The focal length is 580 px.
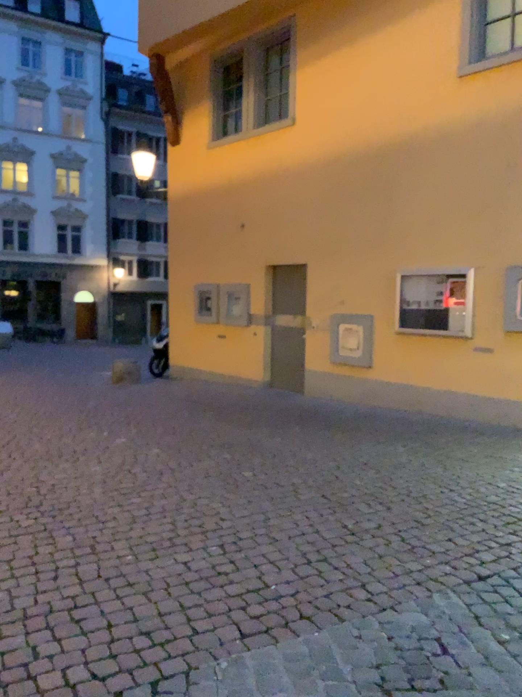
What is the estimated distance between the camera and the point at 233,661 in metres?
2.24

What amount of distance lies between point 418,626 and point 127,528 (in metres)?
1.79

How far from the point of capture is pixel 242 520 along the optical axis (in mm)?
3699

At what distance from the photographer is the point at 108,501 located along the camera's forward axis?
13.0 feet

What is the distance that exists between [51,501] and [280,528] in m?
1.57

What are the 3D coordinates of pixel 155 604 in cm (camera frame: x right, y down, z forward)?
(-48, 120, 264)

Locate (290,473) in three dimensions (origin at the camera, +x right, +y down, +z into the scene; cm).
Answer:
(25, 108, 471)

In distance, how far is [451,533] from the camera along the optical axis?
3518 millimetres

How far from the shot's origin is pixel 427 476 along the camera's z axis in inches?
183

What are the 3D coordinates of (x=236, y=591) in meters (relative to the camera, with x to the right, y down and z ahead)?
(-0.11, 1.20, 2.78)

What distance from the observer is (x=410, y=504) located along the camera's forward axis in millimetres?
4035

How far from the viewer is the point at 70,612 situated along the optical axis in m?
2.56

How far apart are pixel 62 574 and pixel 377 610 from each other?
155 cm

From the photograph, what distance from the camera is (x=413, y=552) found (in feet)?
10.6

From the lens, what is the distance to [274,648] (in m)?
2.33
